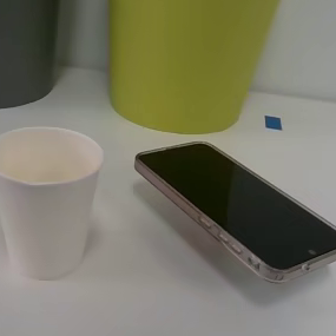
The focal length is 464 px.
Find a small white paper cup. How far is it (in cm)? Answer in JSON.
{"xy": [46, 199], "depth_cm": 26.0}
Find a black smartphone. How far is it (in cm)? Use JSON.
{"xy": [242, 209], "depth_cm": 33.0}
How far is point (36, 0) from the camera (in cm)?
48.2
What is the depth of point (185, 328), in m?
0.286
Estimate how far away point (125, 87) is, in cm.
51.5
